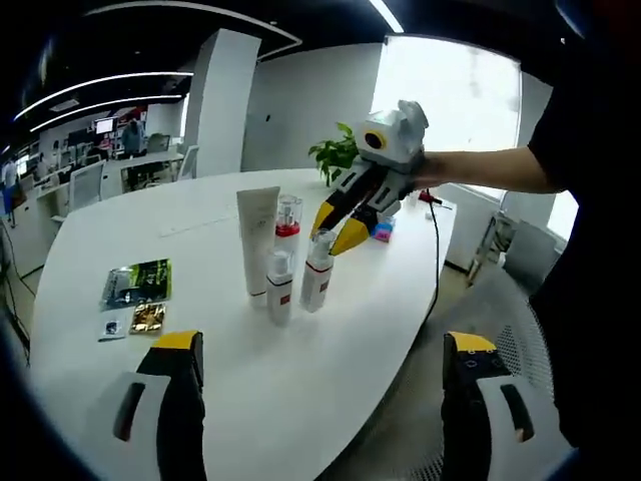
<question>How wide must the gripper open to fit around the small bottle at 318,265? Report lengths in millimetres. Tell me briefly.</question>
<answer>Approximately 33 mm.</answer>
<question>For this image, determine the depth of the potted plant at 335,154. Report lengths in millimetres. Tell me briefly.</question>
<answer>It's roughly 1003 mm from the lens.</answer>
<question>Could you work out the distance between the white tube at 256,204 and the potted plant at 335,154? Report lengths in millimetres. Tell me briefly.</question>
<answer>Estimated: 865 mm.</answer>
